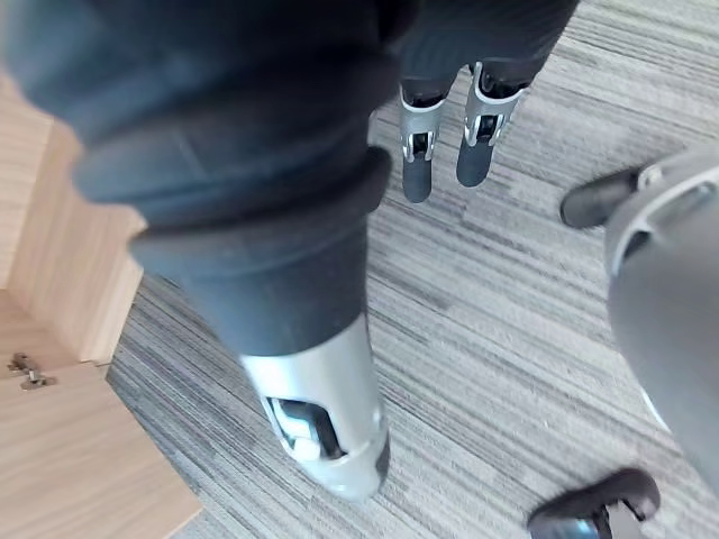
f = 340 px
Prompt: Which is the more distant of the spot at pixel (251, 446) and the spot at pixel (440, 320)?
Response: spot at pixel (251, 446)

Prompt: The spot at pixel (254, 361): more than 0.02 m from the lens or not? Answer yes or no.
Response: Yes

Prompt: How far is the spot at pixel (540, 392) from where the picture was taken in metres? Roughly is fine. Leave out the unit.
Response: 0.49

Prompt: For this image, is the spot at pixel (455, 219) less than 0.2 m away from the camera? Answer yes or no.
Response: No

Prompt: which one closer to camera, the spot at pixel (98, 348) or the spot at pixel (118, 442)?
Response: spot at pixel (118, 442)

Prompt: How far is the spot at pixel (440, 320) from the spot at pixel (251, 446) in metres? Roughly is fine. Leave out the unit.
Response: 0.47

Prompt: I'd like to know the distance between the spot at pixel (455, 219) and the spot at pixel (98, 348). Report lengths in metres. Roughly is fine. Leave out the unit.
Response: 0.83

